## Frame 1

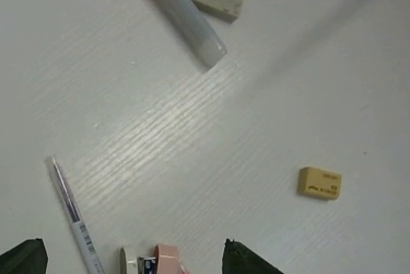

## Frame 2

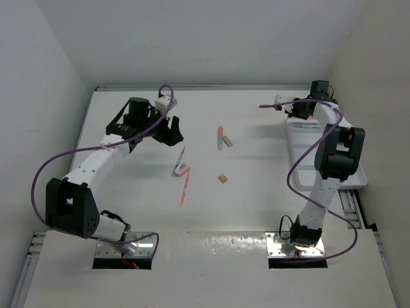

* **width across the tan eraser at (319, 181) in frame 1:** 2.5 cm
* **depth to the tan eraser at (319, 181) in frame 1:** 35.7 cm
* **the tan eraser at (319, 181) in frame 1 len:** 3.7 cm
